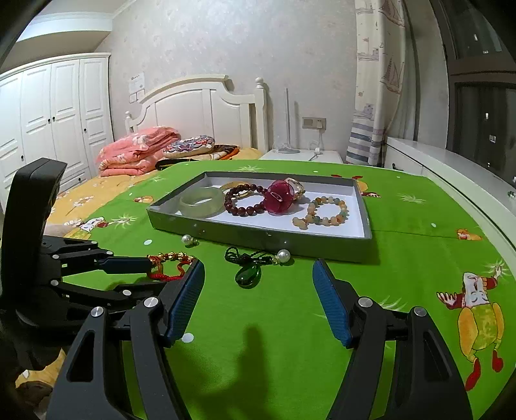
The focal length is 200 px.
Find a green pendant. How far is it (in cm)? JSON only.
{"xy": [248, 276], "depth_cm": 18.1}
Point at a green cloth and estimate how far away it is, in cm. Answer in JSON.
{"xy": [264, 355], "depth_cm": 11.6}
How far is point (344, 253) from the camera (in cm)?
18.4
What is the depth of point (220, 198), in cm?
30.2
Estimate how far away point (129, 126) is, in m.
1.69
